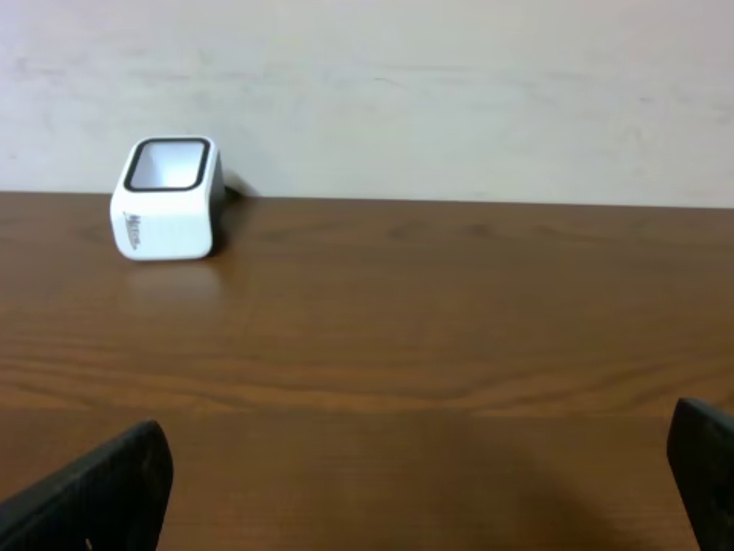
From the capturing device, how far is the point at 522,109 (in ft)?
1.794

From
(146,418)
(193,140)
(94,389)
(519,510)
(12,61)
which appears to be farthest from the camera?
(12,61)

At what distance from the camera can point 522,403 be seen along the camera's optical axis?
1.078 feet

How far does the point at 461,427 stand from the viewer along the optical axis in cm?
31.3

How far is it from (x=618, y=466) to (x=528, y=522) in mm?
72

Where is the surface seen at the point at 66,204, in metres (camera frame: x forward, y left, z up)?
(0.613, 0.354, 0.085)

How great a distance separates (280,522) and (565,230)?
441 mm

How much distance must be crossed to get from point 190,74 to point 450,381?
43.2cm

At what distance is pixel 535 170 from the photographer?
0.585m

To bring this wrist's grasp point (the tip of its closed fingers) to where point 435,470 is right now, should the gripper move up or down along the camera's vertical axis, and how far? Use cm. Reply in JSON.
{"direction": "down", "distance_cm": 7.9}

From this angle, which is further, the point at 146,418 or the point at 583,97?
the point at 583,97

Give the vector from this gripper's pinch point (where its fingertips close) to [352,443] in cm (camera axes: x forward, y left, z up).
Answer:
(21.0, 1.5, -6.8)

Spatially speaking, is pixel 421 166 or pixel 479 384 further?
pixel 421 166

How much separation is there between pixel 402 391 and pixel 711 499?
0.267m

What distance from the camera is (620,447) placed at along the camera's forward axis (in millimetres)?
295

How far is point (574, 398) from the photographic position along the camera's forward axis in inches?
13.06

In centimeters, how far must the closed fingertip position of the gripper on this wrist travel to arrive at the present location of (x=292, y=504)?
20.2

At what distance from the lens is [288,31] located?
1.698ft

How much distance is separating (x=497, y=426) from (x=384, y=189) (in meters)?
0.363

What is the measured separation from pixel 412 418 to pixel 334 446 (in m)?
0.053

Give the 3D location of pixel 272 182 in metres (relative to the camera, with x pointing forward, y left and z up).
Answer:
(0.611, 0.112, 0.112)

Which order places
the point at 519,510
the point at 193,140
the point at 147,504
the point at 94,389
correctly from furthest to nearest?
the point at 193,140
the point at 94,389
the point at 519,510
the point at 147,504

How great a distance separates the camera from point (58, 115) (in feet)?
1.910

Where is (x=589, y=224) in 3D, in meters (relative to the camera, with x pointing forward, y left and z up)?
(0.568, -0.264, 0.061)

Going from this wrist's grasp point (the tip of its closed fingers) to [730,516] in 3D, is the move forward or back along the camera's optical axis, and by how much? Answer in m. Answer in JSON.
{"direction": "back", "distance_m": 0.018}

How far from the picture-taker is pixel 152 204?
46.2 centimetres

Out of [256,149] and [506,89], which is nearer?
[506,89]
